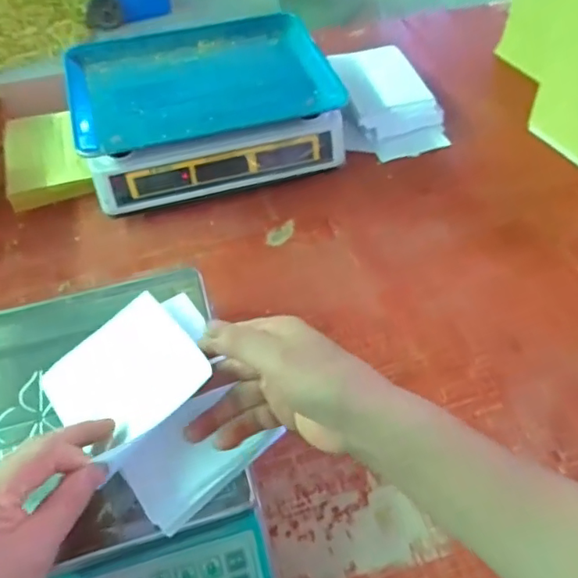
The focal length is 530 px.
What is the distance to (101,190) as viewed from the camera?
2.063 ft

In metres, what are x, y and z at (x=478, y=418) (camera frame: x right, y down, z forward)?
(0.183, 0.125, 0.511)

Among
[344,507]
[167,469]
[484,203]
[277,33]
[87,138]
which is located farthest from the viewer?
[277,33]

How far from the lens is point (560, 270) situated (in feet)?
2.015

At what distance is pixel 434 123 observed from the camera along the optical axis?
29.09 inches

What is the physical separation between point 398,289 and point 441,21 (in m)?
0.630

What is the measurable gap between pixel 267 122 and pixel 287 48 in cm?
15.6

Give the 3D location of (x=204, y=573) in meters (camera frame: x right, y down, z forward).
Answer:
(-0.061, 0.204, 0.378)

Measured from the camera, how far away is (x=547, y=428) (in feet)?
1.650

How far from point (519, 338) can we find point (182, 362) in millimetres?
366

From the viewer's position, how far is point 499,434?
1.641ft

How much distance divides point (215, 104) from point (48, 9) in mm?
2271

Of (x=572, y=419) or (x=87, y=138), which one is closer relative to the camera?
(x=572, y=419)

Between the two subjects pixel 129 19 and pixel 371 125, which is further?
pixel 129 19

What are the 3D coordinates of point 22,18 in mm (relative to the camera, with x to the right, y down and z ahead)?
(-1217, -1235, 2410)

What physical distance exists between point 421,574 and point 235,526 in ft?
0.549

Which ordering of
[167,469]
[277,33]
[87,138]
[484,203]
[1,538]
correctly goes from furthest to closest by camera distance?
[277,33] → [484,203] → [87,138] → [167,469] → [1,538]

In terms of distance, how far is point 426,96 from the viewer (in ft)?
2.421

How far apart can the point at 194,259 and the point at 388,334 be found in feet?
0.815

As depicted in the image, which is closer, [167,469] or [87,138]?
[167,469]

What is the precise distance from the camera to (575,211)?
2.187 ft

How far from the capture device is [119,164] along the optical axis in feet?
2.031

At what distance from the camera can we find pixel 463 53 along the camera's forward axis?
899 millimetres
